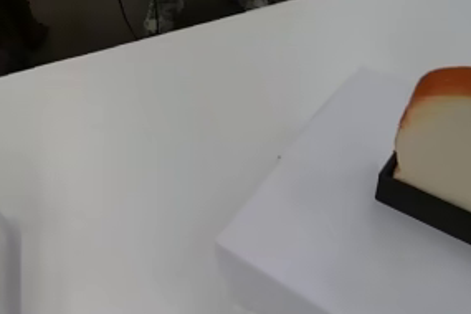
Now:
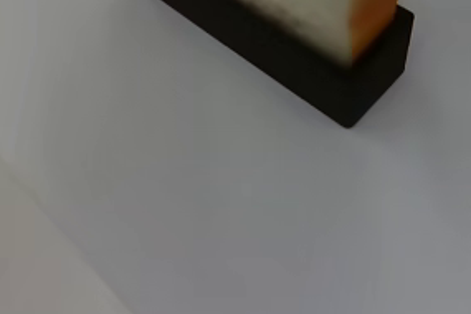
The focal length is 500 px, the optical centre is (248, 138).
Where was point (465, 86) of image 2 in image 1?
out of view
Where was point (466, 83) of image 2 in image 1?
out of view
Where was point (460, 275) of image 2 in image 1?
out of view
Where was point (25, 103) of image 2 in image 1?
[336, 281]
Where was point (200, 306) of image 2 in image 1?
out of view
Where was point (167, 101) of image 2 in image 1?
[432, 274]
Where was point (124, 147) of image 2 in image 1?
[418, 305]
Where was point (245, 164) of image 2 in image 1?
out of view
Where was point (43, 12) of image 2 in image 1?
[320, 221]
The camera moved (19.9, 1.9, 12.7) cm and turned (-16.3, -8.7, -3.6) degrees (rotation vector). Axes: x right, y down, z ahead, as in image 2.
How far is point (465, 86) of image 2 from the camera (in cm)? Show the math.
Same point in image 1: out of view, so can't triangulate
Depth ≈ 17.4 cm
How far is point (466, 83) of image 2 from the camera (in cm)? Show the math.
Same point in image 1: out of view, so can't triangulate
Depth ≈ 17.4 cm
